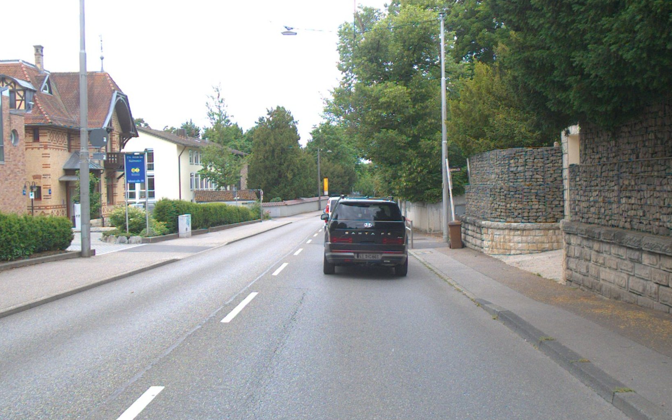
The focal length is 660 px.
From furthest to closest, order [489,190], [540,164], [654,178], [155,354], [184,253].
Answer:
[184,253] > [489,190] > [540,164] > [654,178] > [155,354]

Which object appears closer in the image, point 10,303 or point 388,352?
point 388,352

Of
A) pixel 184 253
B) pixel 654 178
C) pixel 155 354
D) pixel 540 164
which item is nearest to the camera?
pixel 155 354

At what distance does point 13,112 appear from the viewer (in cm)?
4180

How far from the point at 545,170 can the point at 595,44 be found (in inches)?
442

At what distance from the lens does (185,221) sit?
32.3m

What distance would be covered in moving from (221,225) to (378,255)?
33.1 meters

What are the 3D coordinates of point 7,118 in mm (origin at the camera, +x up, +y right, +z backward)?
(4846, -18247, -36726)

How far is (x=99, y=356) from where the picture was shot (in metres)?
6.89

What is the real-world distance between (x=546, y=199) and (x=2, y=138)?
3071 centimetres

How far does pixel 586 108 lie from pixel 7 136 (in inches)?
1405

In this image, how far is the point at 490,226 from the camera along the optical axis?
19.1 metres

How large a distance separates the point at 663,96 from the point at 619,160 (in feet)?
9.28

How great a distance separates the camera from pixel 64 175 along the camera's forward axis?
1730 inches

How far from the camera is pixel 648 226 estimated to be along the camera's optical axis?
30.7ft

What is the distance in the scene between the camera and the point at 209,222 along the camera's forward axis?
41.3 m

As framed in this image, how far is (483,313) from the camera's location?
32.1ft

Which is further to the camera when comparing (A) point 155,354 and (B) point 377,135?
(B) point 377,135

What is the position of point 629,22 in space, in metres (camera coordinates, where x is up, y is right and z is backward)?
(1.76, 2.90, -6.40)

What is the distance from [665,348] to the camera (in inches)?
258

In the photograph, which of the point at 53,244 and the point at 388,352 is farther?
the point at 53,244

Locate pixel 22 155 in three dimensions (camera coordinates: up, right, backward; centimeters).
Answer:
(299, -1817, -3840)

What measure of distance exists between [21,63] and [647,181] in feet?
145
